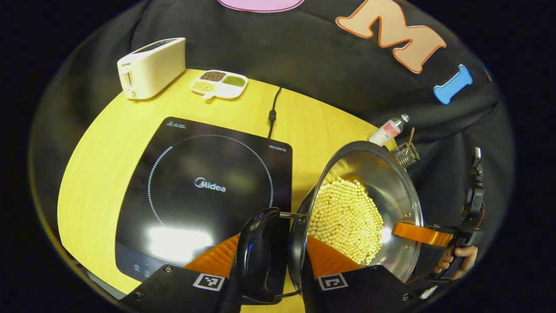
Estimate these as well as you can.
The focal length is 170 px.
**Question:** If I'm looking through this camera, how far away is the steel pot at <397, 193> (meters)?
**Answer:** 0.231 m

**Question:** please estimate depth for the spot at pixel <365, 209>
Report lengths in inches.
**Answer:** 9.1 in

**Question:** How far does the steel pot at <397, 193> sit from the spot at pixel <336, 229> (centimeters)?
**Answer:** 14.8 cm

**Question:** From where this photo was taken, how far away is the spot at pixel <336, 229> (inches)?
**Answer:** 7.5 in

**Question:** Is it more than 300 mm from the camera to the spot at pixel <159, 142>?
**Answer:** no

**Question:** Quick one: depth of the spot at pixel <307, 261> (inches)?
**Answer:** 3.4 in

